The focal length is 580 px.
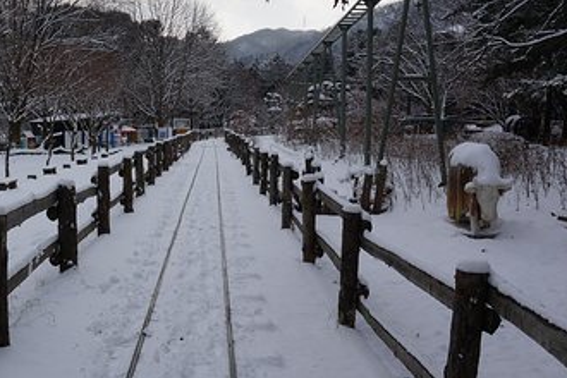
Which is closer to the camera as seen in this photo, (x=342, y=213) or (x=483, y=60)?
(x=342, y=213)

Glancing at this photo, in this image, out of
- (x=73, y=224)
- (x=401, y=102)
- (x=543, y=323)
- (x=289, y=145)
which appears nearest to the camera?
(x=543, y=323)

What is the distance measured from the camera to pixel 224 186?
1724cm

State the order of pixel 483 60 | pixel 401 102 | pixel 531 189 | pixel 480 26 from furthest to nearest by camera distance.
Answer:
pixel 401 102, pixel 483 60, pixel 480 26, pixel 531 189

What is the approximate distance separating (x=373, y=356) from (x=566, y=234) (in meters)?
4.93

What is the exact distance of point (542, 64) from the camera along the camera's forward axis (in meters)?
24.2

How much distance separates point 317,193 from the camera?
804 centimetres

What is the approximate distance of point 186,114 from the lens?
73.0 m

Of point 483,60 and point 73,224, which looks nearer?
point 73,224

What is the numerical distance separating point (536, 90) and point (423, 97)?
16.2 meters

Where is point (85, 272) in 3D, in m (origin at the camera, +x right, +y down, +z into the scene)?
(-2.52, 1.06, 7.06)

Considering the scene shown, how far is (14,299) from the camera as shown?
5.84m

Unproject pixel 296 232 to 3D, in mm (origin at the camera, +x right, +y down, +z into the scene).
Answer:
(165, 756, 10269)

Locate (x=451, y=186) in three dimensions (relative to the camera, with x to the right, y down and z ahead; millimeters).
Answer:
(2550, -44, 9770)

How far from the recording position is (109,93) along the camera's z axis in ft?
114

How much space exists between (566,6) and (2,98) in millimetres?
21330

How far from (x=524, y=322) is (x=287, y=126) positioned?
34707 millimetres

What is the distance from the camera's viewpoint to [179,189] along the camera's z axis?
16.0m

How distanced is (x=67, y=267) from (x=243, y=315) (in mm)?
2595

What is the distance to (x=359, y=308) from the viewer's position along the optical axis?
18.3 ft

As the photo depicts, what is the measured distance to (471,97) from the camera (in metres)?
46.5

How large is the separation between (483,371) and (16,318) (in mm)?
4162
